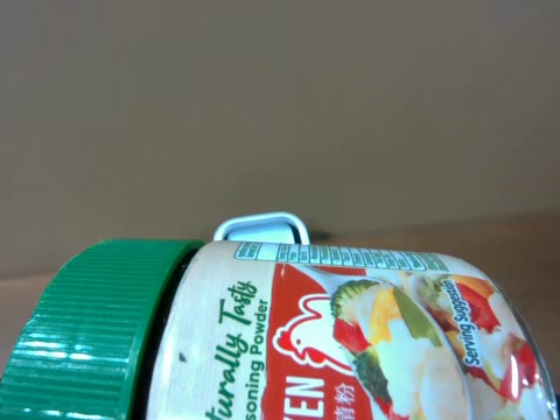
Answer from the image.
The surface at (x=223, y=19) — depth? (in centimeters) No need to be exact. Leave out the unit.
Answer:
30
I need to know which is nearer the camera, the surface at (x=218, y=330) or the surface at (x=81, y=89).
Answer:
surface at (x=218, y=330)
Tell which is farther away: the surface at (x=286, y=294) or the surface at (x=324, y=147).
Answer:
surface at (x=324, y=147)
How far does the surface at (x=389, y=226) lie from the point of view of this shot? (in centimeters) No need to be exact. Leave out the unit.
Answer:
47
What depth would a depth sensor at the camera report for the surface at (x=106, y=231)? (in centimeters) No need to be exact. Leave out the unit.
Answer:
42
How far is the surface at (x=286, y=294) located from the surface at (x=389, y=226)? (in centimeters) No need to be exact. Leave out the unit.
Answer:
42
